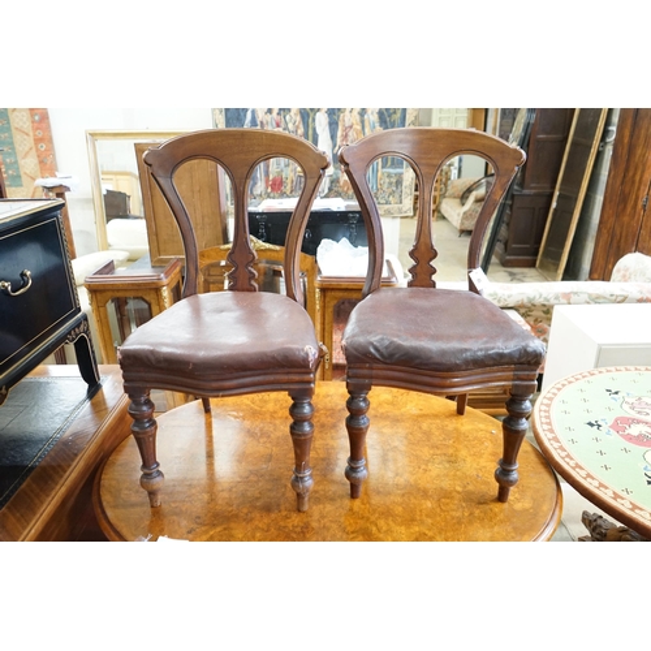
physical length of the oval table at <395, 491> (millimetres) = 1188
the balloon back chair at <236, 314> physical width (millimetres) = 411
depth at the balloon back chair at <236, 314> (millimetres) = 1853
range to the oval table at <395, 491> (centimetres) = 184.2
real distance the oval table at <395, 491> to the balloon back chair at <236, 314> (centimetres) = 60.9
